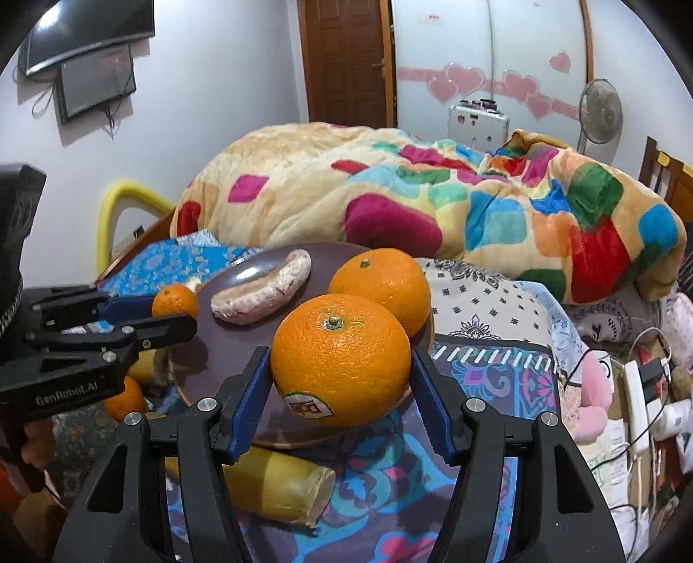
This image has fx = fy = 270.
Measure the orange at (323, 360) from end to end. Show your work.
True size ≈ 5.6 cm
Edges: (270, 360), (410, 360)
Size in pixels = 410 - 270 = 140 px
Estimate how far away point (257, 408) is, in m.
0.087
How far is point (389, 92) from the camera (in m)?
1.453
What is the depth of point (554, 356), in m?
0.155
